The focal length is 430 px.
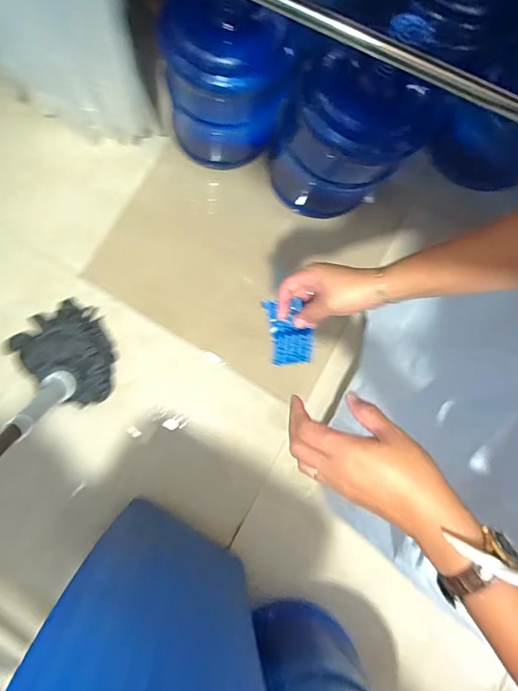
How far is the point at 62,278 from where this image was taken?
94.3cm

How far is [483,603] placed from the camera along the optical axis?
354 mm

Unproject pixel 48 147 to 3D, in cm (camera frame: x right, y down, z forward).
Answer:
(-50.9, -48.0, 90.9)

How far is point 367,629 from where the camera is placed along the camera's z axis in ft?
3.291

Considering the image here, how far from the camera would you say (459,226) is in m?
1.054

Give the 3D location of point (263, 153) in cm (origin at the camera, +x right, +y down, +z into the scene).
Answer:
(0.9, -46.9, 97.0)

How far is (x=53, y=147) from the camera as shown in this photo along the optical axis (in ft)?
2.986

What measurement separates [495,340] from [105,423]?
76.6cm

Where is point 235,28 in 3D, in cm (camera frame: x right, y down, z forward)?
(-3.7, -51.9, 61.5)

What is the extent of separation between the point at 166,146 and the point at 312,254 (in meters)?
0.451

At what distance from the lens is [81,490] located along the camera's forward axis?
959 millimetres

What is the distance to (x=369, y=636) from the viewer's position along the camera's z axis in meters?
1.002

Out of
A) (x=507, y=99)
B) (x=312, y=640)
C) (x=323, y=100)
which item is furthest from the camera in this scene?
(x=312, y=640)

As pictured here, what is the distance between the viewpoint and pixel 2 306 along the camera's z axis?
0.935 metres

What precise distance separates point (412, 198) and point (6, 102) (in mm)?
1016

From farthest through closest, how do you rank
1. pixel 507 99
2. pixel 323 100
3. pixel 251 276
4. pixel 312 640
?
pixel 251 276 > pixel 312 640 > pixel 323 100 > pixel 507 99

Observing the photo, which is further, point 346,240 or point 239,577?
point 346,240

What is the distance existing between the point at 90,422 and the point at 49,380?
0.158 meters

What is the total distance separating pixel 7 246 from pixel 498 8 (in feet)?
3.577

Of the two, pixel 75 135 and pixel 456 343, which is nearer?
pixel 456 343

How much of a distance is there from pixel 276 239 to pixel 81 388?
563 millimetres

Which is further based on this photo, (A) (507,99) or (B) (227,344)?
(B) (227,344)

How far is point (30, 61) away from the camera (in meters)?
0.667
